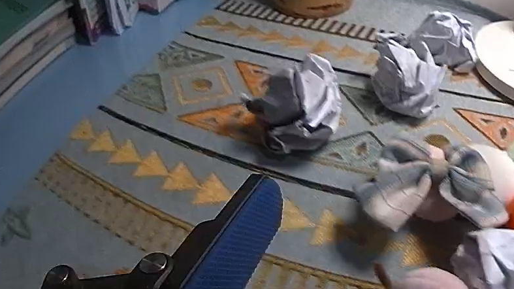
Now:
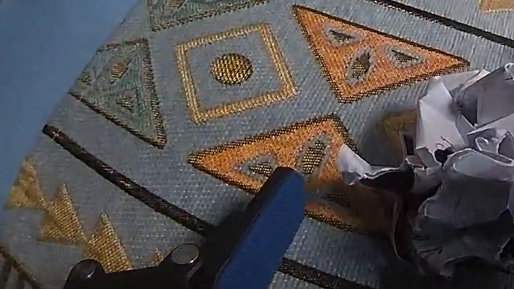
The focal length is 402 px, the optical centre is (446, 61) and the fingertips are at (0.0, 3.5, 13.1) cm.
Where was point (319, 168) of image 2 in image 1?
[238, 119]
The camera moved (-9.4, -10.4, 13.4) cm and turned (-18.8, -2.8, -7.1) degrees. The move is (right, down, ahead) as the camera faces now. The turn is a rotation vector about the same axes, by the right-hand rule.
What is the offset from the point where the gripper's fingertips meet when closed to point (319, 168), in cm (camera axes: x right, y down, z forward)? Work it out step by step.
Match in image 1: (238, 119)
Lens distortion: noticeable, but triangulation still works here
Corrected for the turn = (238, 119) rotated by (18.8, 2.8, 7.1) degrees = (262, -39)
Disparity in y = -39 - 168 = -207 px
Pixels from centre = -39 - 61 = -100 px
Depth = (focal length * move down - pixels from centre * move ahead) / disparity = (402 * (-10.4) - (-100) * 13.4) / (-207) = (-4180.8 - (-1340)) / (-207) = -2840.8 / (-207) = 13.7 cm
Right of the camera ≈ -4.6 cm
Down from the camera ≈ 3.9 cm
Offset = (right, down, depth) - fingertips = (-4.6, 3.9, 13.7) - (0.0, 3.5, 13.1) = (-4.6, 0.4, 0.6) cm
Would the fingertips close on that exact spot? maybe
